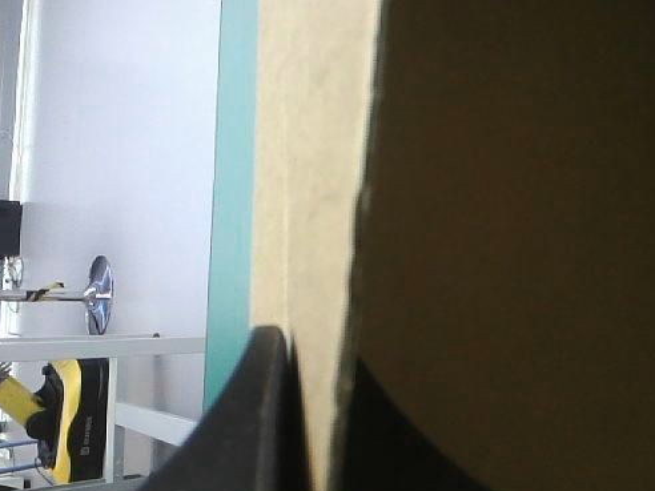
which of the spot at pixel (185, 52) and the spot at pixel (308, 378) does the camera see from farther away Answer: the spot at pixel (185, 52)
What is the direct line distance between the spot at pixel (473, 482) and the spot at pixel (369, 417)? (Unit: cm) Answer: about 1.7 centimeters
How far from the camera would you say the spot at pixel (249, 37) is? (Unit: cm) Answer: about 51.7 centimeters
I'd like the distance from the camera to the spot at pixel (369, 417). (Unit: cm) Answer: about 8.6 centimeters
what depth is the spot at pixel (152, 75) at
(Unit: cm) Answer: about 257.5 centimeters
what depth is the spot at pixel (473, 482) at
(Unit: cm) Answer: about 7.2 centimeters
